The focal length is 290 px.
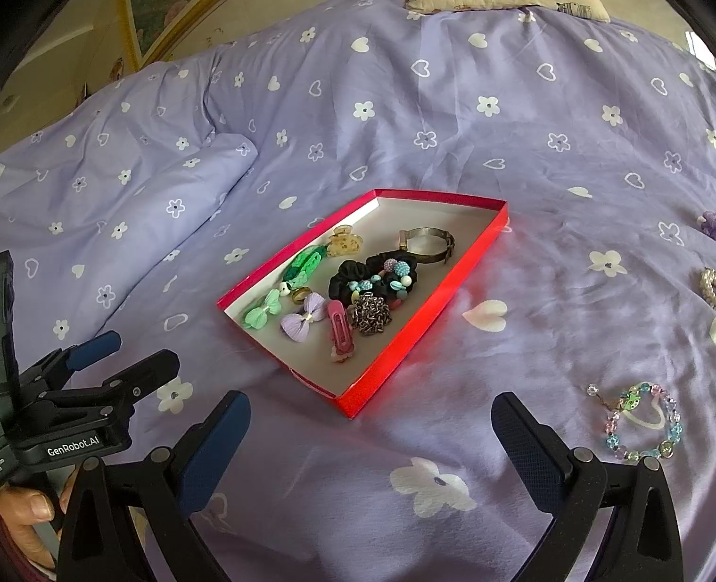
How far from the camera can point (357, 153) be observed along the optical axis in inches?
20.61

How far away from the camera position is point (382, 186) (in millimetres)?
466

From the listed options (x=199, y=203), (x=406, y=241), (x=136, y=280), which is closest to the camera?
(x=406, y=241)

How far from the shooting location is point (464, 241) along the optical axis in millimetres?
299

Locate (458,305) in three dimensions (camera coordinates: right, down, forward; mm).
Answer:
(82, 12, 227)

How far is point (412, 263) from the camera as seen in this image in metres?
0.27

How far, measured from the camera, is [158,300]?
1.309ft

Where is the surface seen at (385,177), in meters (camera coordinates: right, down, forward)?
(0.046, -0.197, 0.473)

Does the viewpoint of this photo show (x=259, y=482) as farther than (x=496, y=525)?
Yes

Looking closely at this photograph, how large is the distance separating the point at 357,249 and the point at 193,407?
0.24 metres

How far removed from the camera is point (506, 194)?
1.102 feet

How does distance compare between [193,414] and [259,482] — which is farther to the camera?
[193,414]

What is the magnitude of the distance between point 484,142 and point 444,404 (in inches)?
17.99

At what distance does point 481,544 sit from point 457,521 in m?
0.01

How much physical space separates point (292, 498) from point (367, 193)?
40.1cm

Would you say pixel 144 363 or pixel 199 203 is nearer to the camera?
pixel 144 363

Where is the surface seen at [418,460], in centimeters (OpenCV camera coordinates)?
(3.0, 8.4, 12.5)

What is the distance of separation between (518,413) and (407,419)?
0.311 ft

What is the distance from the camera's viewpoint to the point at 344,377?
0.676ft

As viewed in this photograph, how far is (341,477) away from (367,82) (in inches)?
24.13

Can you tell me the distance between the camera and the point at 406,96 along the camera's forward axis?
1.495ft

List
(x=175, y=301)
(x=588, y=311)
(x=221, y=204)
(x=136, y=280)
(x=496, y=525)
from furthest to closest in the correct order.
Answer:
(x=221, y=204) → (x=136, y=280) → (x=175, y=301) → (x=588, y=311) → (x=496, y=525)

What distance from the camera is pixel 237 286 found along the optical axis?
1.039 ft
